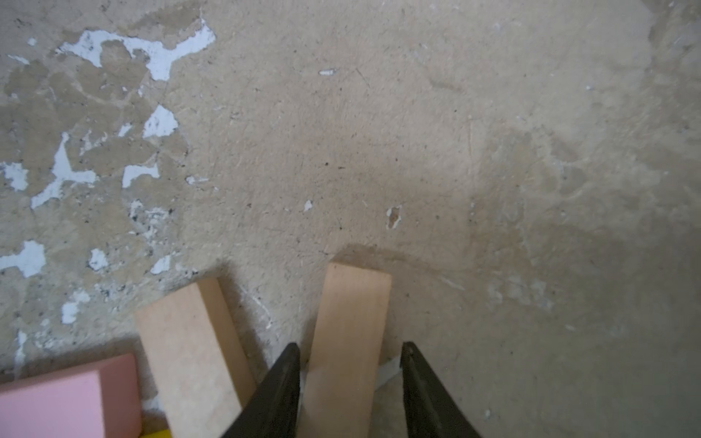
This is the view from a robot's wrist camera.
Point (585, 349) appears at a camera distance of 0.11 m.
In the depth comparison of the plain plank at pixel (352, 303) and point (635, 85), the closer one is the plain plank at pixel (352, 303).
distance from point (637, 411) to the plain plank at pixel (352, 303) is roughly 0.13 m
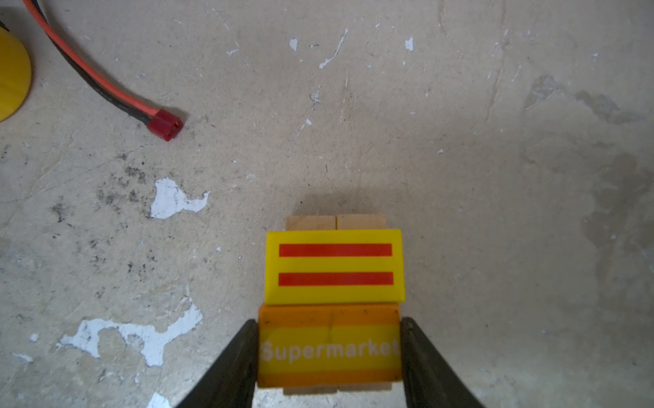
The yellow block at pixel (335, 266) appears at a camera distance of 0.10 m.
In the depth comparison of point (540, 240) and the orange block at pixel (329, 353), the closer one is the orange block at pixel (329, 353).
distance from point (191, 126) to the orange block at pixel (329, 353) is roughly 0.13 m
